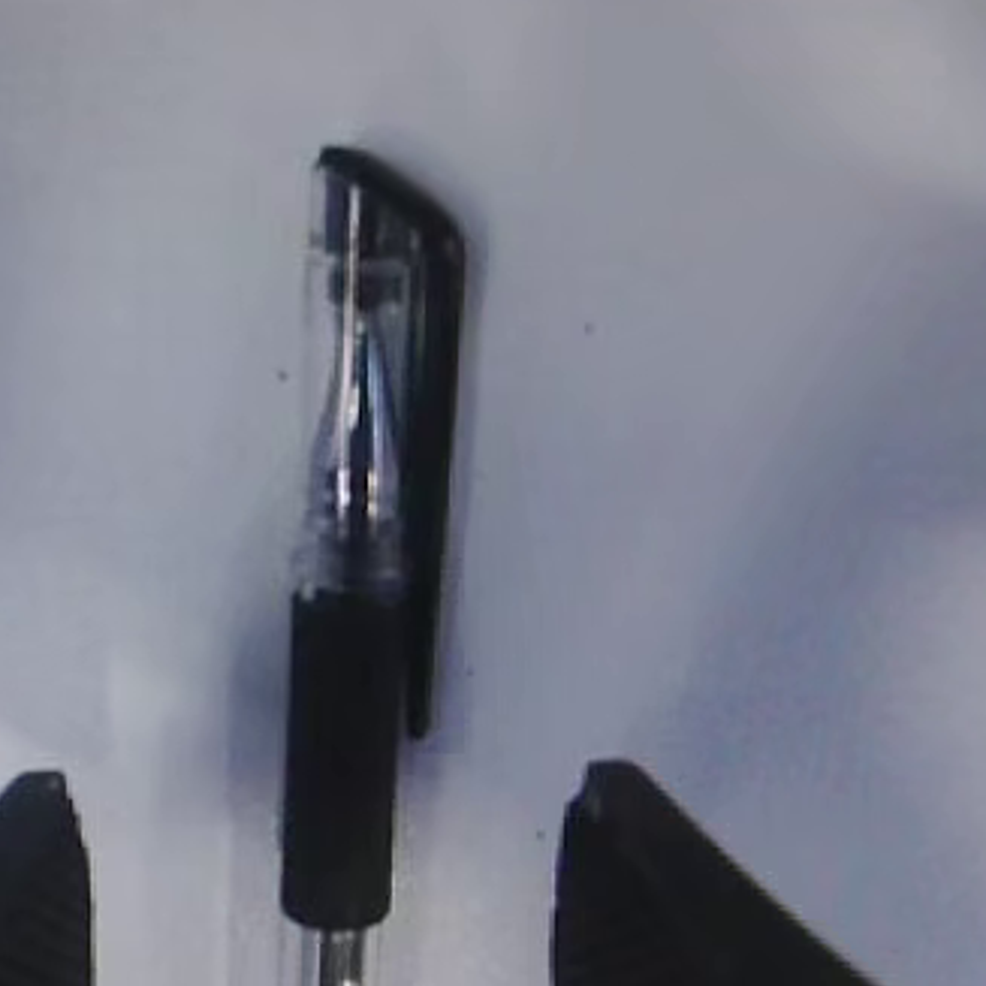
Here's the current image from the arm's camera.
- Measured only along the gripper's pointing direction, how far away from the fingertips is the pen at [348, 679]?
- About 1.1 centimeters
